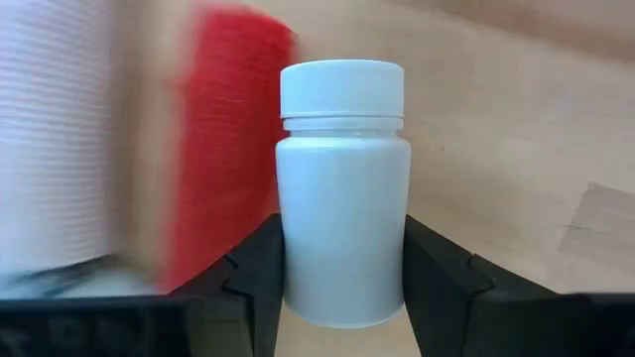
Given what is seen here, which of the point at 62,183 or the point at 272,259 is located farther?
the point at 62,183

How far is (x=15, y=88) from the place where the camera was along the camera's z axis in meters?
0.110

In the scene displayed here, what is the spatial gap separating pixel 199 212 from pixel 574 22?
6.06 inches

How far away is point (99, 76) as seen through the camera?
0.125 metres

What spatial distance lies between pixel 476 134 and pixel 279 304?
98 millimetres

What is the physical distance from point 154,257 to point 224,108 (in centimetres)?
8.1

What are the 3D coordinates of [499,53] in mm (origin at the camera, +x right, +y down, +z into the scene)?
(70, -48, 122)

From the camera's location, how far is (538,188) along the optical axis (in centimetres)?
12.6

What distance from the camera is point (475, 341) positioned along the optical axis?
64 mm

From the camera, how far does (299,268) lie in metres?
0.086

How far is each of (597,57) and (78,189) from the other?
0.201 meters

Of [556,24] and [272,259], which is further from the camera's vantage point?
[556,24]

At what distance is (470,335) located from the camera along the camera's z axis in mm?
66

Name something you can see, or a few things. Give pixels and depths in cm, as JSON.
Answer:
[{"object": "small white bottle", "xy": [341, 193], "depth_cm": 7.9}]

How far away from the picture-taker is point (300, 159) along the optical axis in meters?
0.080

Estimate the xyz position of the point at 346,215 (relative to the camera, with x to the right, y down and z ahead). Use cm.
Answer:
(0.7, 0.9, 8.0)

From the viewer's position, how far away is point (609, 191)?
0.122 m
